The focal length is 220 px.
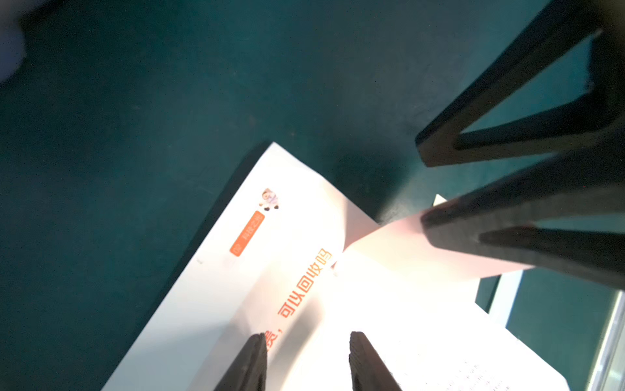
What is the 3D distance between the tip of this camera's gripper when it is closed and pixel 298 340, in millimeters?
21

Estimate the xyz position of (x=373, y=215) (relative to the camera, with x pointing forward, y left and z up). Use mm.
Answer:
(123, -36, -7)

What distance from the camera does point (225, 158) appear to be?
0.10m

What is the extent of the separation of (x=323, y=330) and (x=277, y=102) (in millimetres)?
111

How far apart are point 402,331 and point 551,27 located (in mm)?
133

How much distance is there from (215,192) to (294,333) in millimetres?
75

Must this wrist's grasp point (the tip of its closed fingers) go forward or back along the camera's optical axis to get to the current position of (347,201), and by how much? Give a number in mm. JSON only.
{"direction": "forward", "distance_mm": 21}

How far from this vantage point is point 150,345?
94 millimetres

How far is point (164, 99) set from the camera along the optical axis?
0.10m

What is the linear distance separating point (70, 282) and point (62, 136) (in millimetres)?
55

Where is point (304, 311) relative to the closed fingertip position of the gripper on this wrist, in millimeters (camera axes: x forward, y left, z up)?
(15, 3, -1)

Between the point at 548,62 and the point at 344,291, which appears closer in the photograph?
the point at 548,62

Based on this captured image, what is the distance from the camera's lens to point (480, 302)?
0.472 ft

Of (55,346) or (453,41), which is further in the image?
(453,41)

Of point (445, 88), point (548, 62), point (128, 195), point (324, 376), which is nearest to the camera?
point (548, 62)

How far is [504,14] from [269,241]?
0.679 ft

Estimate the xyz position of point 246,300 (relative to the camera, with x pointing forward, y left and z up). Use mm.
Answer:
(103, 30, -43)

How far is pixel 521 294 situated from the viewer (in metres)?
0.15

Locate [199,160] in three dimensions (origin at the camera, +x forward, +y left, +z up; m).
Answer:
(0.099, 0.050, 0.017)

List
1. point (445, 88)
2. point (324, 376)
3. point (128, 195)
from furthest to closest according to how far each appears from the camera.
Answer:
point (445, 88) → point (324, 376) → point (128, 195)

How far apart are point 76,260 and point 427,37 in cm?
20.6

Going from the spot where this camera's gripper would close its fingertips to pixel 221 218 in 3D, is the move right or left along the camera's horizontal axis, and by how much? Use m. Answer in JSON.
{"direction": "left", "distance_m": 0.041}

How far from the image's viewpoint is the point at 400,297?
0.410 ft

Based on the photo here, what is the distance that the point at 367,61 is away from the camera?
121mm

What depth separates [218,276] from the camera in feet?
0.33

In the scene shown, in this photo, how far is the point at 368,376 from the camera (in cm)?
6.6
